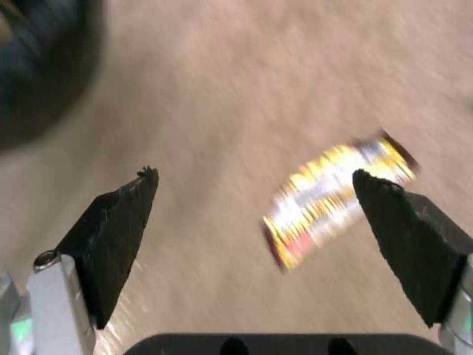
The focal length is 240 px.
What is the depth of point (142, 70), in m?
0.43
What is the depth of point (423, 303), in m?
0.08
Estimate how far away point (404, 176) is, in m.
0.31
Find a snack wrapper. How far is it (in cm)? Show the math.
Position in the image: (316, 205)
Edge pixels: (268, 239), (398, 143)
Size in pixels = sqrt((398 - 268)^2 + (239 - 143)^2) = 162 px
Real size ≈ 20.2 cm
Depth = focal length * real size / size in pixels = 240 * 20.2 / 162 = 29.9 cm
